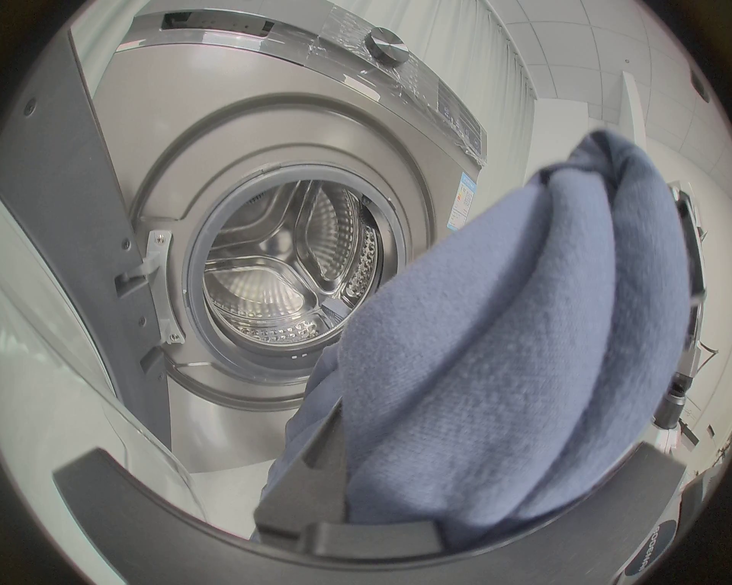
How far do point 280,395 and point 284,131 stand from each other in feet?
1.238

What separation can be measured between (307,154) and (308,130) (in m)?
0.026

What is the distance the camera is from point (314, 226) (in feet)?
1.687

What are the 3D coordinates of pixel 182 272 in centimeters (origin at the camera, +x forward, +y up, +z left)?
(15.9, 2.0, 19.0)

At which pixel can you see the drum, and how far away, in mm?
(281, 266), 510 mm

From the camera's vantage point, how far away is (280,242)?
18.71 inches

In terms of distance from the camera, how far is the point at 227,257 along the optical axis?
0.420 m

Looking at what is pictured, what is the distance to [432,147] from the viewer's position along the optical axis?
25.2 cm

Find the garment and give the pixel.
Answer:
[496, 366]

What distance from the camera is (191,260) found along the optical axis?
0.526 feet

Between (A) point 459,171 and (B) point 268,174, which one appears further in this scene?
(A) point 459,171

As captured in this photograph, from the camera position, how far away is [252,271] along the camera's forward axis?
0.471 meters

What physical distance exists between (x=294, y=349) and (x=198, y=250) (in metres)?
0.251

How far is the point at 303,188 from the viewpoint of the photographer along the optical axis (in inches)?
17.76

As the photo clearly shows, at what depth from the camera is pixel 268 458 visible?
359 mm

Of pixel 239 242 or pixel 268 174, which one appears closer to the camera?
pixel 268 174

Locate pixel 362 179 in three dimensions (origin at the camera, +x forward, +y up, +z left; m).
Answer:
(0.228, 0.141, 0.004)

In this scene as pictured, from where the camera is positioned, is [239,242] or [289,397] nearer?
[289,397]
